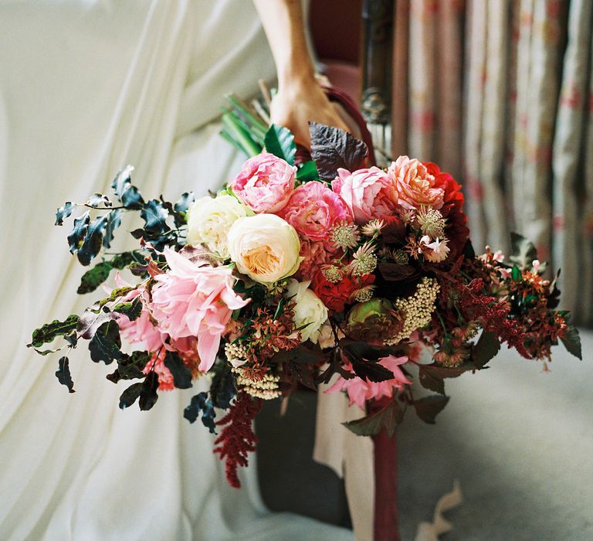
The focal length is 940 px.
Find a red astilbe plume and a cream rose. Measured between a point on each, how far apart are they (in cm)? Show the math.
Red astilbe plume: pixel (237, 436), depth ≈ 99.8 cm
Cream rose: pixel (264, 247), depth ≈ 88.7 cm
Gap across the image ≈ 20.0 cm
Depth gap = 99.8 - 88.7 = 11.1 cm
Straight-line distance = √(gap across the image² + depth gap²) = √(20.0² + 11.1²) = 22.9 cm
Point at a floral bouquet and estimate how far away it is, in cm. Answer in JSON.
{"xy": [303, 289], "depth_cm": 93.7}
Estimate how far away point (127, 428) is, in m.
1.282
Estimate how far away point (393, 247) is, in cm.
97.6
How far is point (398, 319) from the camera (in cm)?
96.4
